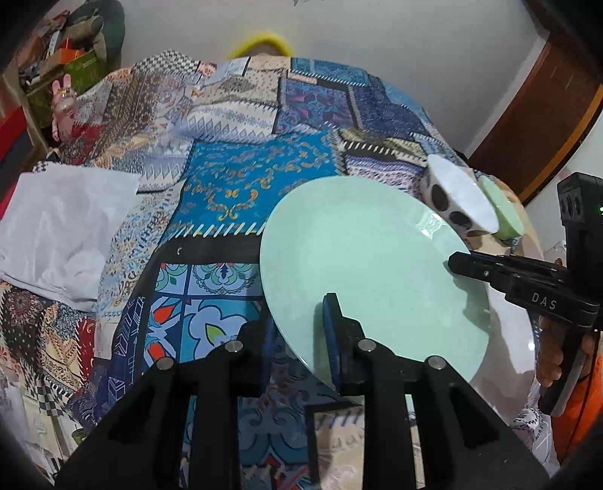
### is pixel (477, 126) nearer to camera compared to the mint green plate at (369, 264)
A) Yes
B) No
B) No

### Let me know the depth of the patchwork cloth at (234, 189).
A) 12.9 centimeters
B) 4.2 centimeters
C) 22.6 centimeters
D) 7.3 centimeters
C) 22.6 centimeters

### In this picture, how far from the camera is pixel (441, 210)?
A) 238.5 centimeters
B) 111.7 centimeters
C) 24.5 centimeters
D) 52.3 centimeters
C) 24.5 centimeters

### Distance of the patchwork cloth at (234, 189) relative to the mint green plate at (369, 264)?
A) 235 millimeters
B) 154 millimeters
B) 154 millimeters

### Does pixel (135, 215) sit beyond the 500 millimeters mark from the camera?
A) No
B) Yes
A) No

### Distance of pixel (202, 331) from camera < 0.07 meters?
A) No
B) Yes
A) No

